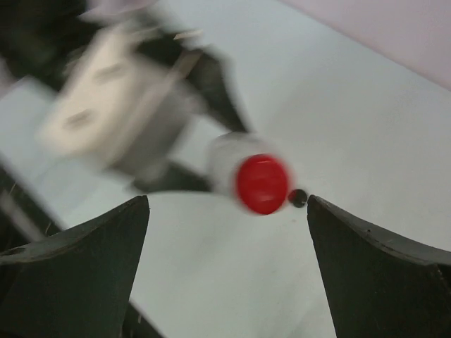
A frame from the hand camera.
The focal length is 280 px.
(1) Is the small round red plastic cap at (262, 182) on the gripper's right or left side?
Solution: right
